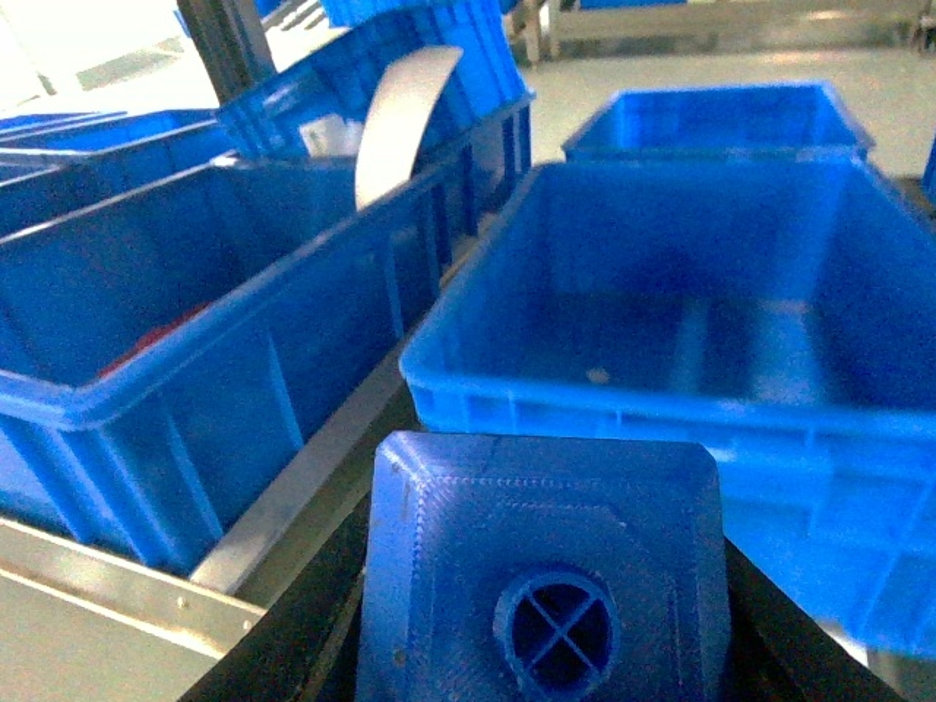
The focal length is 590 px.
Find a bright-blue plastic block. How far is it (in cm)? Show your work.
Position in the image: (544, 569)
Endpoints: (366, 567), (724, 567)
Size in pixels = 724 − 366 = 358 px
Real size ≈ 4.1 cm
Distance = focal length × real size / size in pixels = 590 × 4.1 / 358 = 6.8 cm
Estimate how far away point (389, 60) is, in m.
0.69
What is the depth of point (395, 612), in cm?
6.5
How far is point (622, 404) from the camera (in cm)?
27.1
